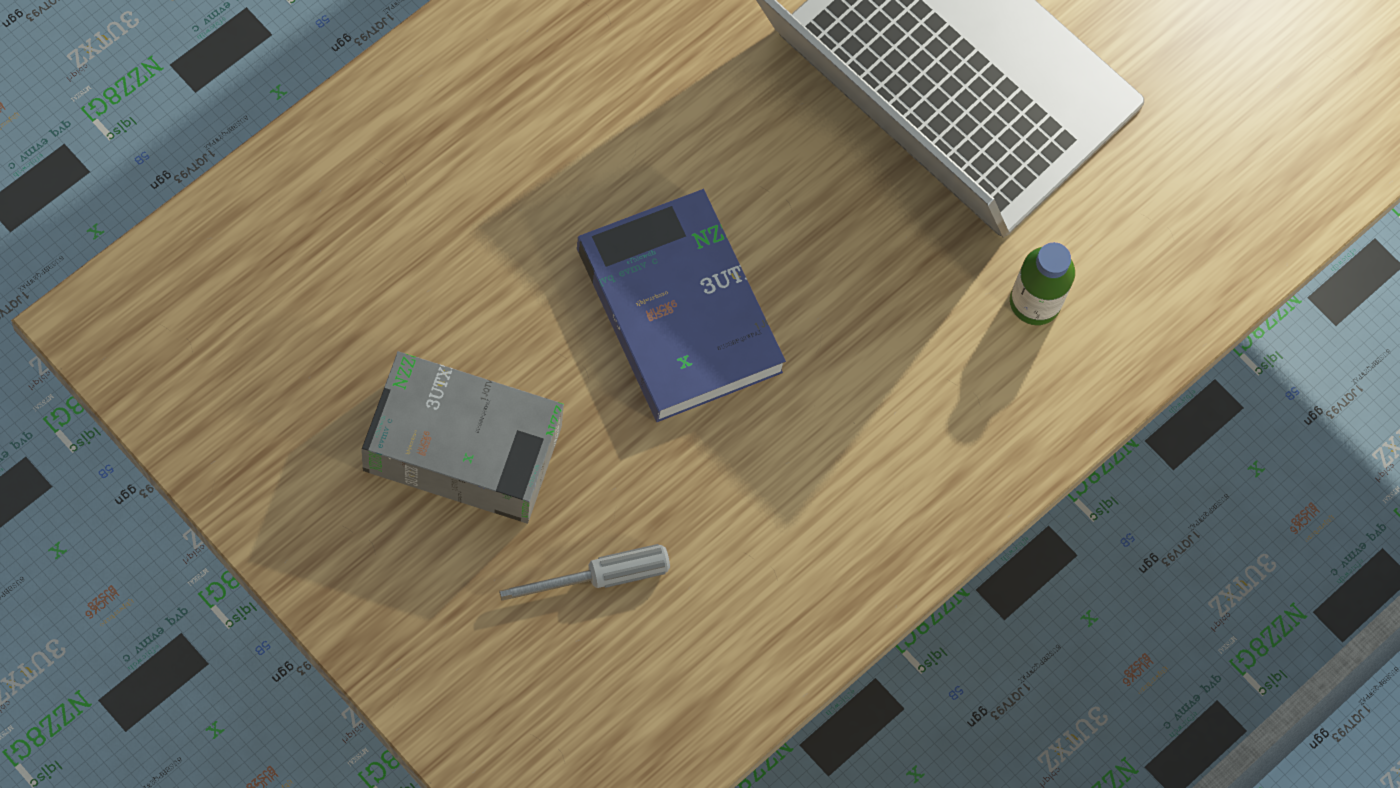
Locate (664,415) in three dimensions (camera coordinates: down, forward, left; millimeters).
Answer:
(20, 3122, 33)

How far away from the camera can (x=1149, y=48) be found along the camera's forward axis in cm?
329.5

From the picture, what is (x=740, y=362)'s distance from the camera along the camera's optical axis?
3118 mm

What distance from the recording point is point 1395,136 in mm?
3281

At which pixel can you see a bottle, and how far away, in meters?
[1042, 284], 3.109 meters

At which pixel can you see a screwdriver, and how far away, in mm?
(604,572), 3044 mm

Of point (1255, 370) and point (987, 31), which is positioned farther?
point (1255, 370)

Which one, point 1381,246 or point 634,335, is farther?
point 1381,246

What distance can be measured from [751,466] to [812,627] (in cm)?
16.2

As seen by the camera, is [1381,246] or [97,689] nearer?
[97,689]

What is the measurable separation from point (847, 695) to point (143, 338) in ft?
3.125

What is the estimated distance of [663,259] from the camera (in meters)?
3.148

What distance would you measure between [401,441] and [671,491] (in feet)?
0.834

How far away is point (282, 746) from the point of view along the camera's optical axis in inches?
142.31

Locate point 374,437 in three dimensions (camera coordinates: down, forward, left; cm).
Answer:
(3.9, 303.3, 29.0)

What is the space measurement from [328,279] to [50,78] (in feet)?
2.801

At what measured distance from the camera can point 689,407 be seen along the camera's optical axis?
3131 millimetres

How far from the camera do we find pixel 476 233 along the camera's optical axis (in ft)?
10.422

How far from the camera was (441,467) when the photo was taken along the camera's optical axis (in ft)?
9.933
